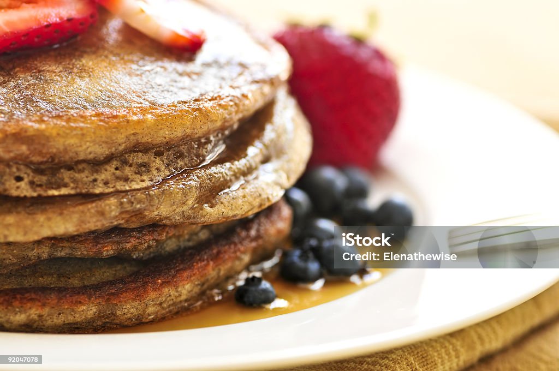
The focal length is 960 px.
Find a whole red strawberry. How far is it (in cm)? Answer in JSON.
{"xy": [343, 94], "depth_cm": 26.2}
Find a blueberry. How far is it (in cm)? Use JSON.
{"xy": [325, 189], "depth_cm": 24.1}
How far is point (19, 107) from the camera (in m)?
0.181
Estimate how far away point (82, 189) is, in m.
0.181
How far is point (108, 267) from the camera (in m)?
0.193
